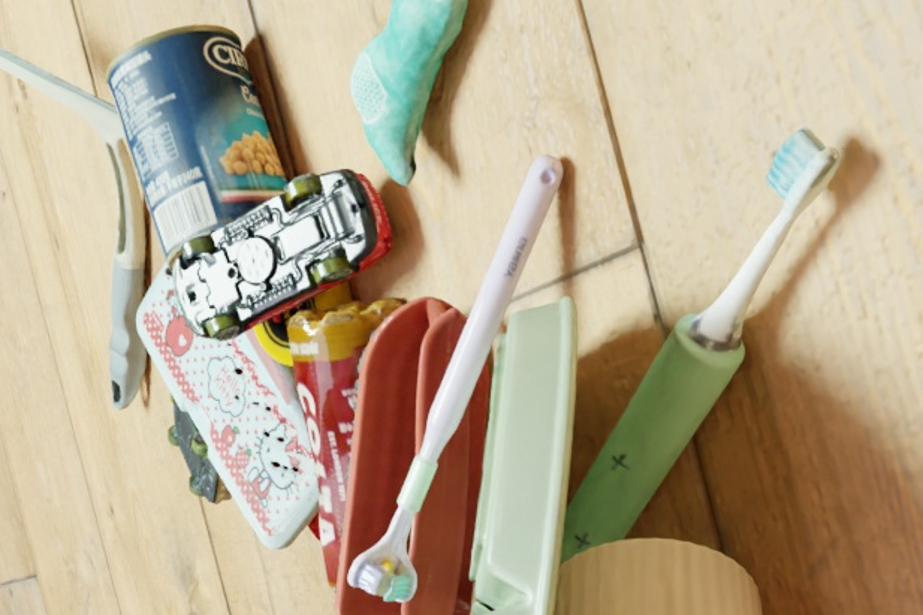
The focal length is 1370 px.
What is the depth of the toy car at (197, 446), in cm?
87.0
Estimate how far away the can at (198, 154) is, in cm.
72.5
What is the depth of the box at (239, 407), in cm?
76.3
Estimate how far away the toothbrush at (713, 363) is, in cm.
49.0
